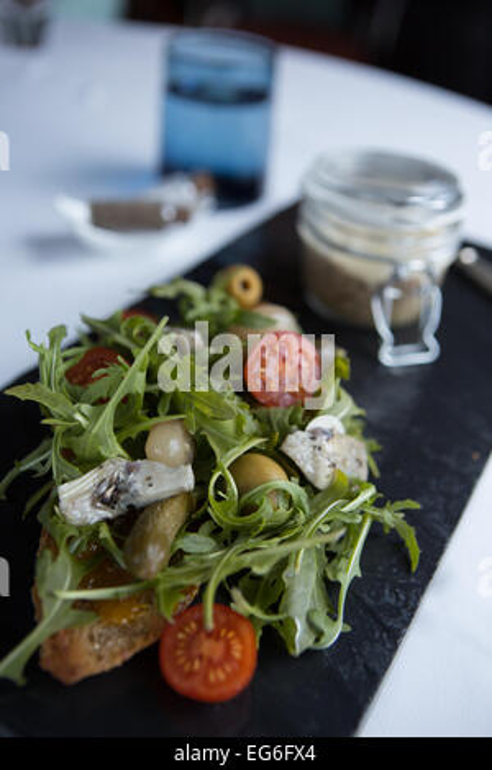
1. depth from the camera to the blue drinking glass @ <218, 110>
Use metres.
0.665 metres
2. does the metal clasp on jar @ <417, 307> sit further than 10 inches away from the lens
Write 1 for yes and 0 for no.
1
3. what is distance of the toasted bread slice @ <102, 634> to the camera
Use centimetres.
42.7 centimetres
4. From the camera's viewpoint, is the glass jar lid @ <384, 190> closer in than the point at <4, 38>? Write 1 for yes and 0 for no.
1
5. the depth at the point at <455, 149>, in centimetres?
80.1 centimetres
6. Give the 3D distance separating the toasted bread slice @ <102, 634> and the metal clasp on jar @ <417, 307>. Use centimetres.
25.0 centimetres
